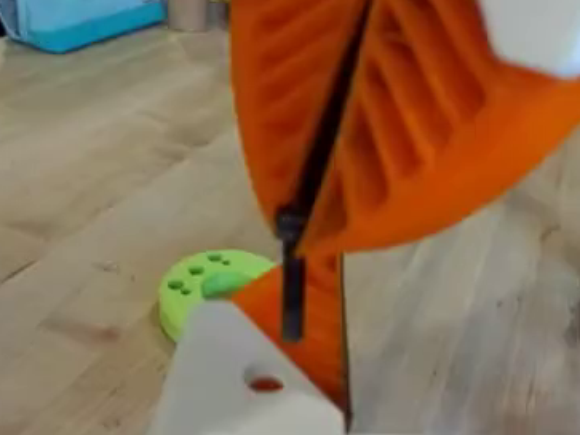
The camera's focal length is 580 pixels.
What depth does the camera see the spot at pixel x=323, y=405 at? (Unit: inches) Relative to the camera, the spot at pixel x=323, y=405 sits at a depth of 4.2 in.
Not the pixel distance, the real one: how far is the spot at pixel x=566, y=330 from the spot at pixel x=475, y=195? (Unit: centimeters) Going straight from the spot at pixel x=566, y=330 to the spot at pixel x=475, y=195 covers 35.5 cm.
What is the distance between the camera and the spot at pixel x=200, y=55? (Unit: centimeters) From the lens, the spot at pixel x=200, y=55 is about 75.9 cm away.
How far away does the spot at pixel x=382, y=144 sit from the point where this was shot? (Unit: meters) The spot at pixel x=382, y=144 sits 0.118 m from the camera.
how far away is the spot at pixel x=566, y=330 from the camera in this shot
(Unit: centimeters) The spot at pixel x=566, y=330 is at a depth of 41.3 cm.
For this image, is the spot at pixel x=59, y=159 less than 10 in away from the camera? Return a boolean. False
